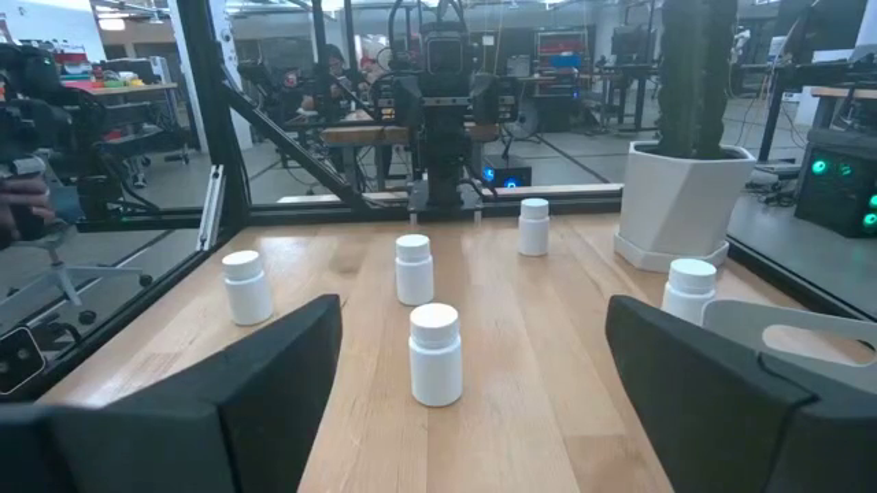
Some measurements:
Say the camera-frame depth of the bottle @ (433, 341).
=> 12.7 in
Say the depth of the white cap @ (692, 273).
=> 15.1 in
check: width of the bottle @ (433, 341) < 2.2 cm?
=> No
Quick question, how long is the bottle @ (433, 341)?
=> 3.0 in
